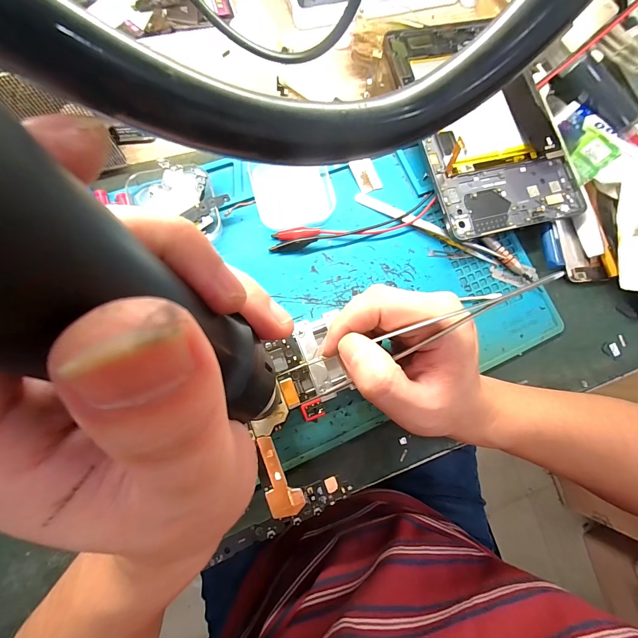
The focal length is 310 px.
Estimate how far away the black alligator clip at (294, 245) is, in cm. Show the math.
Endpoints: (268, 250), (317, 240)
True size ≈ 4.1 cm
Size in pixels = sqrt((317 - 268)^2 + (250 - 240)^2) = 50 px
Distance = focal length * true size / size in pixels = 310 * 4.1 / 50 = 25.4 cm
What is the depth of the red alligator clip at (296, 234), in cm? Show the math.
Endpoints: (272, 237), (320, 229)
True size ≈ 4.0 cm
Size in pixels = sqrt((320 - 272)^2 + (237 - 229)^2) = 49 px
Distance = focal length * true size / size in pixels = 310 * 4.0 / 49 = 25.3 cm
